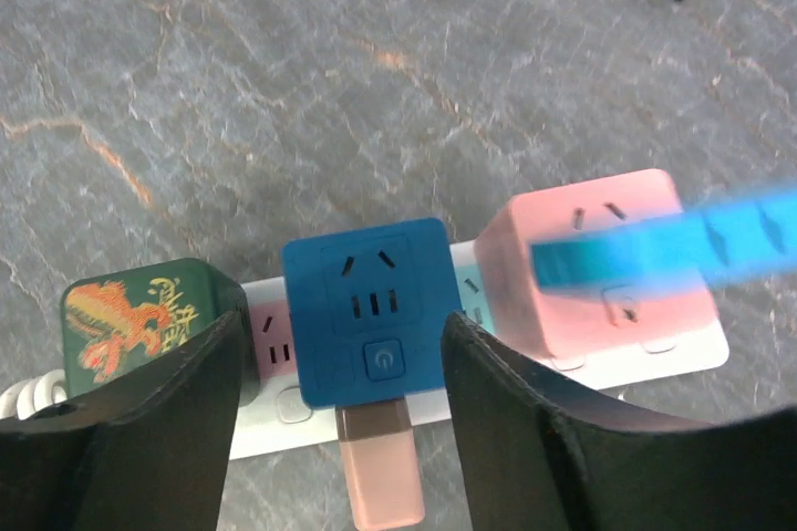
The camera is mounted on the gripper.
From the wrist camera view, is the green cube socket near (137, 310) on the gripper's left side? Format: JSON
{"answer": true}
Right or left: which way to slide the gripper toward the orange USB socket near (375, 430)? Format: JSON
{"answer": "right"}
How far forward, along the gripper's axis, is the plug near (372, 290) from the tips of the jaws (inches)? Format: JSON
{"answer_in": 0.7}
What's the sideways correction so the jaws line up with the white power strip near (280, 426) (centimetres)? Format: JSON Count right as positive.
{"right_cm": -2.9}
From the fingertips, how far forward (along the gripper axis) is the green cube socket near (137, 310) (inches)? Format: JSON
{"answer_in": 0.5}
